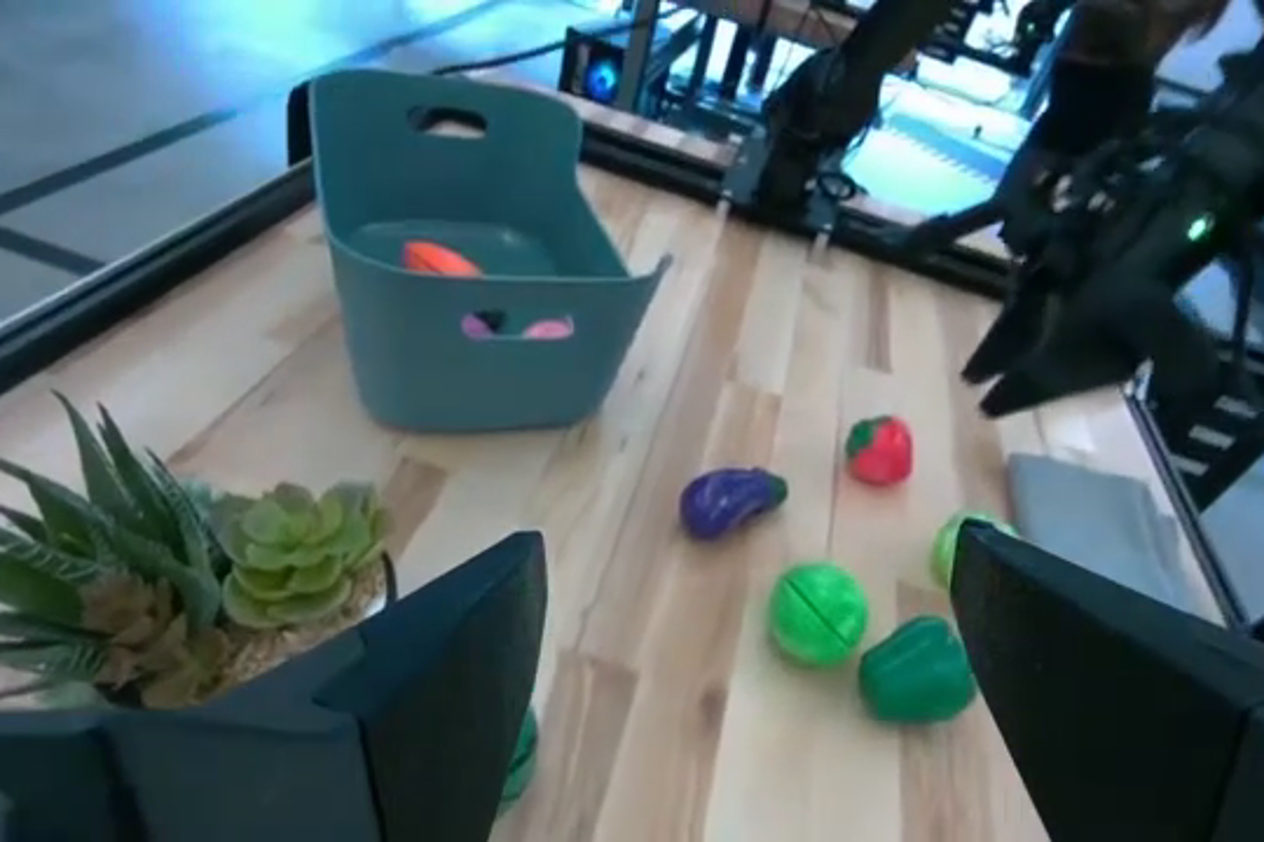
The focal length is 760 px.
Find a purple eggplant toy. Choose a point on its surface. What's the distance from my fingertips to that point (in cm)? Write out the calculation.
Where the fingertips would meet: at (744, 561), depth ~ 11.0 cm
Purple eggplant toy: at (731, 494), depth ~ 43.1 cm
Ahead = object depth - fingertip depth = 43.1 - 11.0 = 32.1 cm
Right of the fingertips ~ 2.2 cm
Down from the fingertips ~ 1.8 cm
Distance = sqrt(ahead**2 + right**2 + down**2) = sqrt(32.1**2 + 2.2**2 + 1.8**2) = 32.2 cm
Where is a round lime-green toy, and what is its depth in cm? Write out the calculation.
Location: (820, 606)
Opposite edges: (818, 564), (818, 665)
Span in the image = 665 - 564 = 101 px
Physical span ~ 4.9 cm
Depth = focal length * physical span / span in the image = 760 * 4.9 / 101 = 36.9 cm
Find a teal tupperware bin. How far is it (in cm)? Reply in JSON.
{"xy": [476, 195], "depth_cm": 60.8}
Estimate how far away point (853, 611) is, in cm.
37.3
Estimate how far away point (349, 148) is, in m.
0.539
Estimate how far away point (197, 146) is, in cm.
234.8
